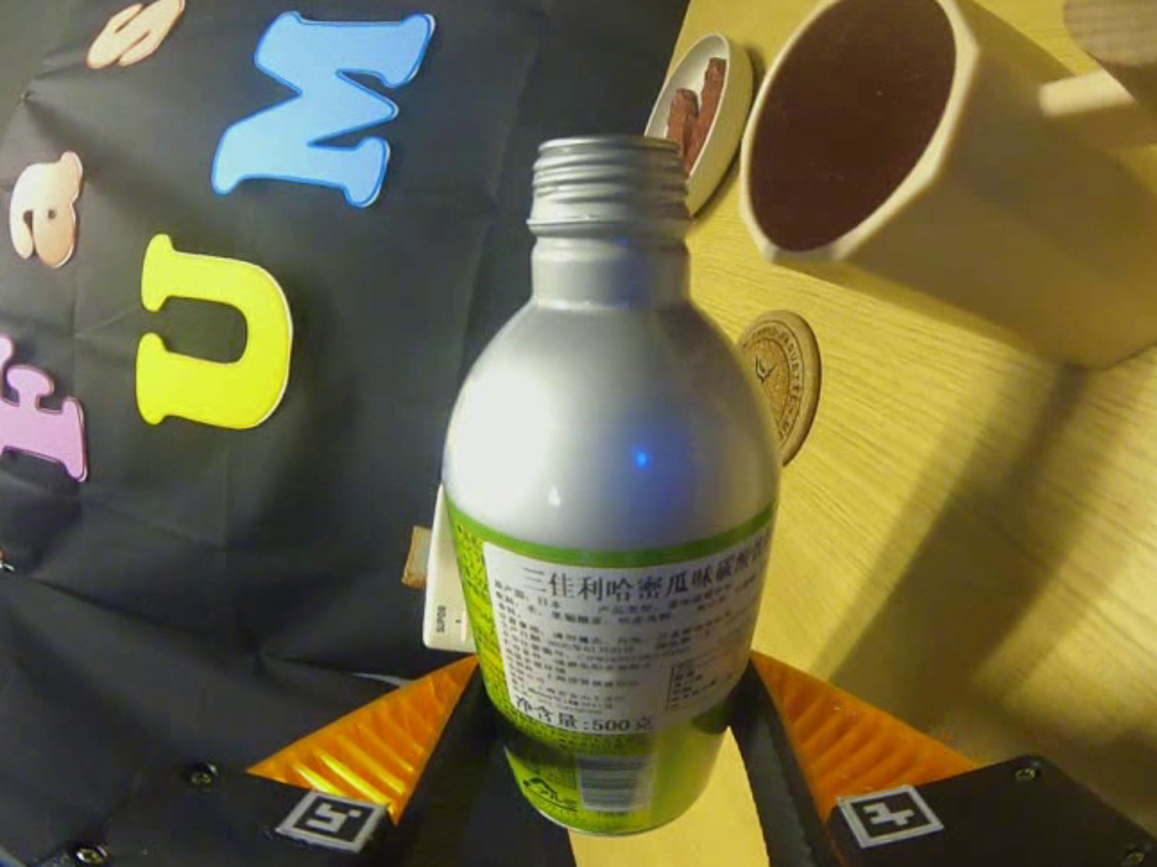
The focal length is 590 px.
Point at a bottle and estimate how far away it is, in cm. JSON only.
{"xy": [611, 470], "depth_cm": 8.5}
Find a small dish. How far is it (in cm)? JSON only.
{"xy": [715, 153], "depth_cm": 39.8}
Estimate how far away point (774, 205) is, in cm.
13.9
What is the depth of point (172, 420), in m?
0.74
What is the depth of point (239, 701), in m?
0.73
